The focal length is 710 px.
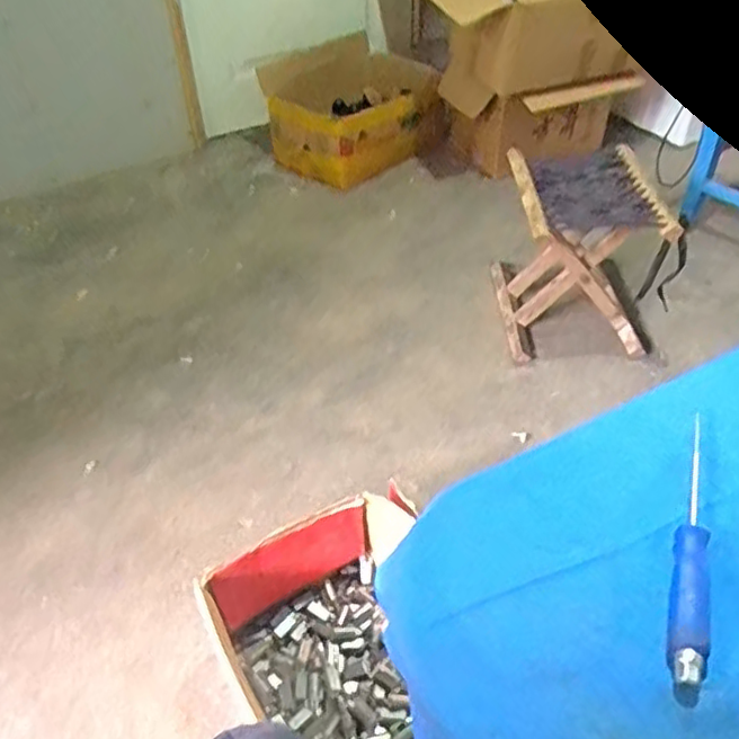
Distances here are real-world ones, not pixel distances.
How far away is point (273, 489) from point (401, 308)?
569 mm

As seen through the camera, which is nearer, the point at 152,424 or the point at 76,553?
the point at 76,553

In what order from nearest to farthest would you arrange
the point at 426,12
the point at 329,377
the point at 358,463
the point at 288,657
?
the point at 288,657 < the point at 358,463 < the point at 329,377 < the point at 426,12

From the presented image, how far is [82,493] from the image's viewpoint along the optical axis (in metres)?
1.290

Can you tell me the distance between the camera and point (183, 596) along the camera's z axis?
42.56 inches

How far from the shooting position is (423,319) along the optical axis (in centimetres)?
158.5

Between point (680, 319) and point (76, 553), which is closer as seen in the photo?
point (76, 553)

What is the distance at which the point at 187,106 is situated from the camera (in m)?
2.186

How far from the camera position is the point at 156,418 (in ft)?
4.734

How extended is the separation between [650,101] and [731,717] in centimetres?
207.5

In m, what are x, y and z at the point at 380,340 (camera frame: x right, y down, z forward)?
(0.023, -0.062, 1.546)

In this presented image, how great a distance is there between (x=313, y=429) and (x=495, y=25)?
1122 mm

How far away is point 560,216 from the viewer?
1.341 metres

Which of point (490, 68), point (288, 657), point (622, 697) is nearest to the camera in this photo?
point (622, 697)

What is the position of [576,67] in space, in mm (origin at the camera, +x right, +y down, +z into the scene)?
(535, -783, 1842)

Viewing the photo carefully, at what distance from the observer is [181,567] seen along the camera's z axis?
111.7 centimetres

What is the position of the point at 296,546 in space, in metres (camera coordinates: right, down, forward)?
(-0.102, 0.249, 0.999)

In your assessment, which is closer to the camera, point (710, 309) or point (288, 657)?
point (288, 657)

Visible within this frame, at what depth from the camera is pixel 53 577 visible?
1157 millimetres

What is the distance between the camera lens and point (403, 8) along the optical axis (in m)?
2.303

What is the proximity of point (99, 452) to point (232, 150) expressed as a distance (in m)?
1.306

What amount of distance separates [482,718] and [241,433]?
3.457ft

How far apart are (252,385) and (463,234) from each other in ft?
2.905
